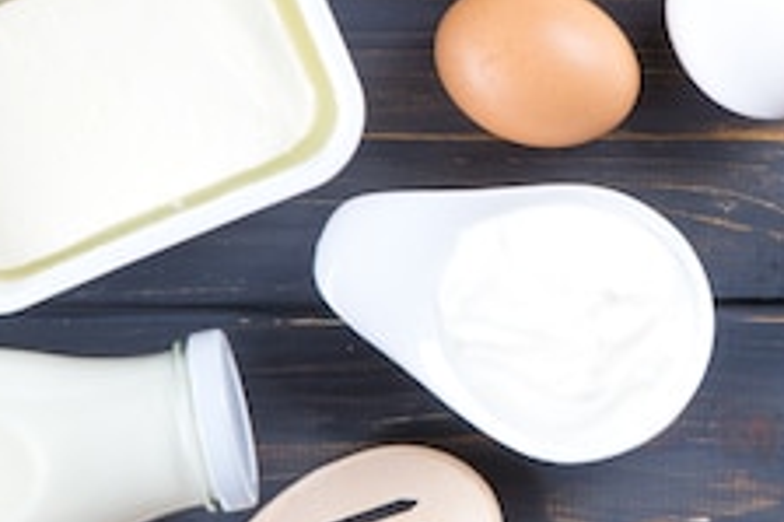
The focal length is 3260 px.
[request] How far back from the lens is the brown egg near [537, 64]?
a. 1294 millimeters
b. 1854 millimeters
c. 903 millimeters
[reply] c
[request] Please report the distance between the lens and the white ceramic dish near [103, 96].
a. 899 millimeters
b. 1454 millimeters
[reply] a
